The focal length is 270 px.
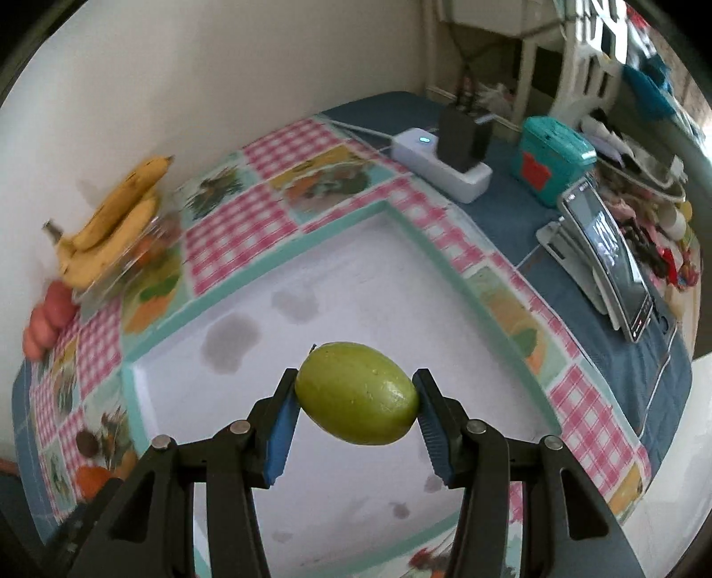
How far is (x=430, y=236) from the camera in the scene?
23.7 cm

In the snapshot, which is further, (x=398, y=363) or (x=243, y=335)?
(x=243, y=335)

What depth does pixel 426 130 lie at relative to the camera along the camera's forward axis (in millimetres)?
326

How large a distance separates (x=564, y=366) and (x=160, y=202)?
0.45 metres

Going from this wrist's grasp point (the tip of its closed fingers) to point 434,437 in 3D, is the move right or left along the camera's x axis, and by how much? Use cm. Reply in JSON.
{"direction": "right", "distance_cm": 2.6}

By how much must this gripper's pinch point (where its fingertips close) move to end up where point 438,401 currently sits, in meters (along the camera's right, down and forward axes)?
(0.028, -0.003, -0.041)

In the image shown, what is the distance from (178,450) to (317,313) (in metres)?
0.16

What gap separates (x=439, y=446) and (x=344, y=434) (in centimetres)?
3.6

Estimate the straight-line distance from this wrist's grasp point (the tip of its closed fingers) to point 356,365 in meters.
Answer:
0.04

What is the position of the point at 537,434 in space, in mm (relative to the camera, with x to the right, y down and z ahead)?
(137, 97, 154)

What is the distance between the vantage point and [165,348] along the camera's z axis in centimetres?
21.2

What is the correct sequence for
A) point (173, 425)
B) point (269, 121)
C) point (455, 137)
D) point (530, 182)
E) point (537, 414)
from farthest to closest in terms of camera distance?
point (269, 121) > point (530, 182) > point (455, 137) > point (173, 425) > point (537, 414)

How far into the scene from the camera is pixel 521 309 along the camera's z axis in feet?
0.66

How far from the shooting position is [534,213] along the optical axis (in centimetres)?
24.1

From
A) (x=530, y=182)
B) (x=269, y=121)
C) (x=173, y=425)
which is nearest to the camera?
(x=173, y=425)

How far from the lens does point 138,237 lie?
0.723ft

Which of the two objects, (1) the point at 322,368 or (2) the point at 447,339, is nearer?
(1) the point at 322,368

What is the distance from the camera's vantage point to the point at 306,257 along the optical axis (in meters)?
0.23

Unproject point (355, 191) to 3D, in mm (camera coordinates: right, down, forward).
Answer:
(1, -117, 263)

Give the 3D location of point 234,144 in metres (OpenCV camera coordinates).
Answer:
(-0.191, -0.257, 0.351)

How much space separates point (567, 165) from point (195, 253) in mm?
409

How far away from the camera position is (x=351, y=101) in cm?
39.0

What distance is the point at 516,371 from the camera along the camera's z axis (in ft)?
0.54

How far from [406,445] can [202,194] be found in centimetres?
39.0

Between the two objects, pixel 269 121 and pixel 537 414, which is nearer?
pixel 537 414

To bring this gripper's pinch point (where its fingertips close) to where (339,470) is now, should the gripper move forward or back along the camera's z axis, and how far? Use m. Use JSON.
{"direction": "forward", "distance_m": 0.037}

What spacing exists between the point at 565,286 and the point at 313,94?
45.2cm
